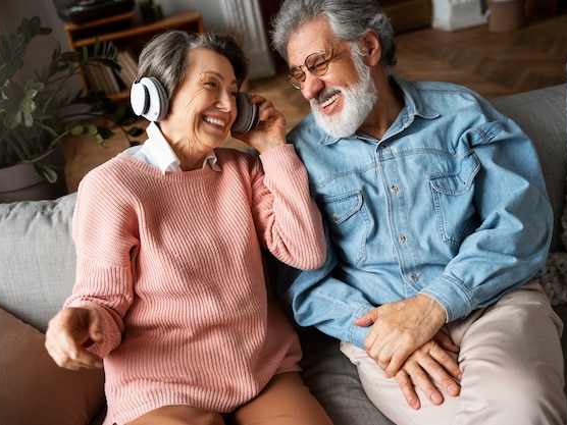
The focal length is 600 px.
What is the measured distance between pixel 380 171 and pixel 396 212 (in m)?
0.11

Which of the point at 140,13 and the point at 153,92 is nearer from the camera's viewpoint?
the point at 153,92

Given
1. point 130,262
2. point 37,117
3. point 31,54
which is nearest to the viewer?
point 130,262

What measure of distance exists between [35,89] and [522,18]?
439cm

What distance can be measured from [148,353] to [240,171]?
489mm

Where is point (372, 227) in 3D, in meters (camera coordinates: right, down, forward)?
(0.23, 0.04, 1.53)

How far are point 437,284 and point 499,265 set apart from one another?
154 mm

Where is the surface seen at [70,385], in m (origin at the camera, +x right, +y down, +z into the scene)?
(-0.51, 0.42, 1.45)

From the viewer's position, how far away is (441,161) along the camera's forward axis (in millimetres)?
1529

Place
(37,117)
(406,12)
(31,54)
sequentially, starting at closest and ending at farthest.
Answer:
(37,117) < (31,54) < (406,12)

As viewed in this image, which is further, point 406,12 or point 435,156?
point 406,12

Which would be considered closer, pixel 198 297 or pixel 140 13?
pixel 198 297

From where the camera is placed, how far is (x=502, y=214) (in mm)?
1459

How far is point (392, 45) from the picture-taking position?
1.68 m

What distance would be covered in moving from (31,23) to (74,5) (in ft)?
6.93

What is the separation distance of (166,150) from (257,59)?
3.88 m

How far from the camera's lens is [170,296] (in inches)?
53.2

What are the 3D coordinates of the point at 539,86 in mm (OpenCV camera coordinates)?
(1691, -834, 3925)

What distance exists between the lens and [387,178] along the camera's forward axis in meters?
1.53

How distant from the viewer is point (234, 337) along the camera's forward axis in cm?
139

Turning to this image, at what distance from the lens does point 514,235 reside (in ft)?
4.71

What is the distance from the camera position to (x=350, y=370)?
1.59 m

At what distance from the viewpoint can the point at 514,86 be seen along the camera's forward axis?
402 cm
